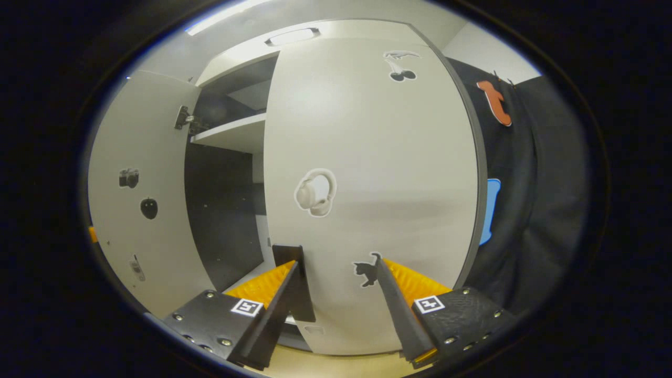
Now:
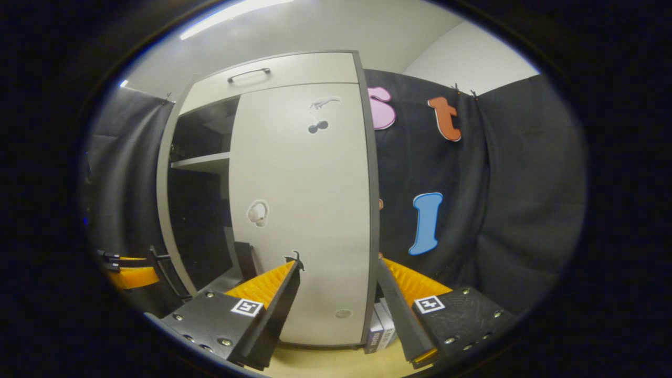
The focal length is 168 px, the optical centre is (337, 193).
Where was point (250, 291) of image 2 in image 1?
on the gripper
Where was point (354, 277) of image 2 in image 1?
[442, 282]
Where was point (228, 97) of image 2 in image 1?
[264, 55]
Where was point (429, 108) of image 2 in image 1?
[480, 91]
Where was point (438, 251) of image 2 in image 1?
[491, 244]
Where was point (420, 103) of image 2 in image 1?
[470, 85]
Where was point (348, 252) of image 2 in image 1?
[445, 250]
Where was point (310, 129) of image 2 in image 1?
[393, 76]
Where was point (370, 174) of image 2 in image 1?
[473, 140]
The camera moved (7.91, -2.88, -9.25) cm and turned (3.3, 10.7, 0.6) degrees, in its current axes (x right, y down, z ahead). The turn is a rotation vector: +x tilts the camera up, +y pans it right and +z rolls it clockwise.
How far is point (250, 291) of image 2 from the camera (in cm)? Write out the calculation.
Same point in image 1: it moves with the camera, so can't triangulate
Estimated depth ≈ 8.4 cm
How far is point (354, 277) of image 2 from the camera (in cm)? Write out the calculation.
Same point in image 1: (442, 282)
Lens distortion: too large to triangulate
Estimated depth ≈ 27.3 cm
